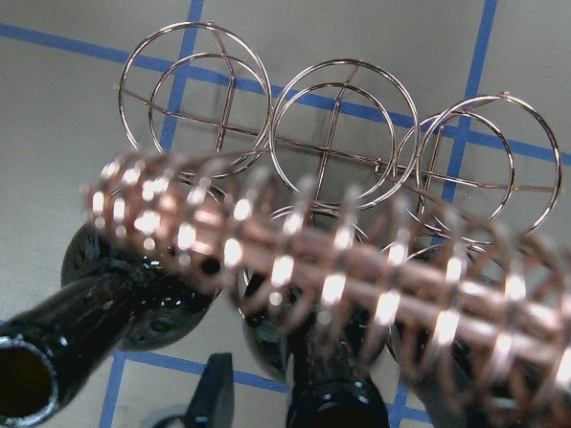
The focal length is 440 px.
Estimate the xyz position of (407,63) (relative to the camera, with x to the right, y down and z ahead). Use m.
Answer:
(0.099, -0.122, 0.354)

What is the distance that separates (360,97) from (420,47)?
63 mm

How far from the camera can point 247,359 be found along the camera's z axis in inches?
14.62

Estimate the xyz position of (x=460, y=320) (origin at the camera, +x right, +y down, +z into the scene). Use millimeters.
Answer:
(53, 32, 133)

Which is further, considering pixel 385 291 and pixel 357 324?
pixel 357 324

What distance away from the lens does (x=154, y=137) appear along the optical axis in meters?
0.358

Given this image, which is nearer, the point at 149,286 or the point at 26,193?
the point at 149,286

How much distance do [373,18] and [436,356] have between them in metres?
0.292

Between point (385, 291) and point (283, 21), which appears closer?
point (385, 291)

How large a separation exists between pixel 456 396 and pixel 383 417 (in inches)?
0.91

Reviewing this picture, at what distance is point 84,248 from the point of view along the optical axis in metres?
0.201

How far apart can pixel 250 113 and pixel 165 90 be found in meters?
0.072

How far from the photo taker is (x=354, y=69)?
0.350 meters

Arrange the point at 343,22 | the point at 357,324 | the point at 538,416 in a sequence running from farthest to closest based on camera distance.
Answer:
the point at 343,22 > the point at 357,324 > the point at 538,416

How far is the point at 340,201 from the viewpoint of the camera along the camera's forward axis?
35.9 centimetres

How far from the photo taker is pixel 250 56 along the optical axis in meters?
0.355

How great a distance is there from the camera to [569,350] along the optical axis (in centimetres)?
12.4

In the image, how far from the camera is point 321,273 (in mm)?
140

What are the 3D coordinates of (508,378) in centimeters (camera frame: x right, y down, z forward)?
(7.2, 5.3, 14.1)

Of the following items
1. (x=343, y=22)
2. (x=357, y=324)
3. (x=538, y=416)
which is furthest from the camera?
(x=343, y=22)

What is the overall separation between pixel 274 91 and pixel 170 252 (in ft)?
0.670

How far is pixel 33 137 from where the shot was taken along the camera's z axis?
36.2 cm

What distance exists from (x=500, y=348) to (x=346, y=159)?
242 millimetres
